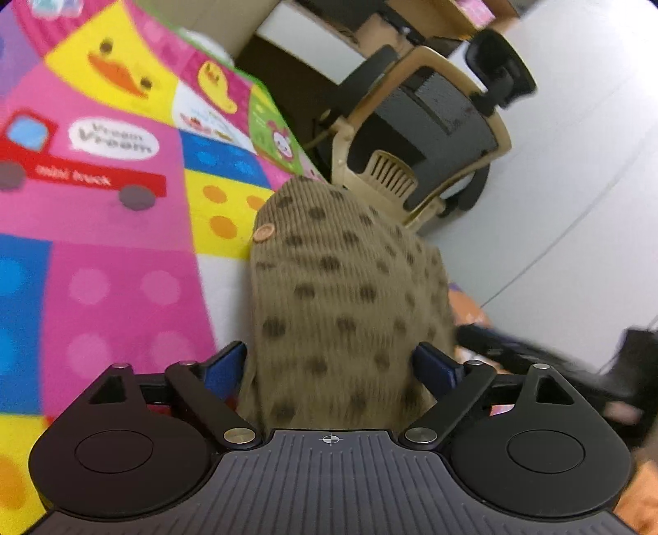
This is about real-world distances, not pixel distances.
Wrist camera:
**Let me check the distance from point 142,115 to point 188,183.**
roughly 4.6 inches

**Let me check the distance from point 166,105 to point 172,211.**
roughly 8.1 inches

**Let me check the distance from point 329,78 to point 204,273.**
roughly 43.4 inches

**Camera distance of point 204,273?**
roughly 6.8 inches

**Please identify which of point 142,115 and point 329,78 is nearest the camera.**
point 142,115

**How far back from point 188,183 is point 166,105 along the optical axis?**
roughly 2.8 inches

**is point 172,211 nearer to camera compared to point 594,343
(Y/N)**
Y

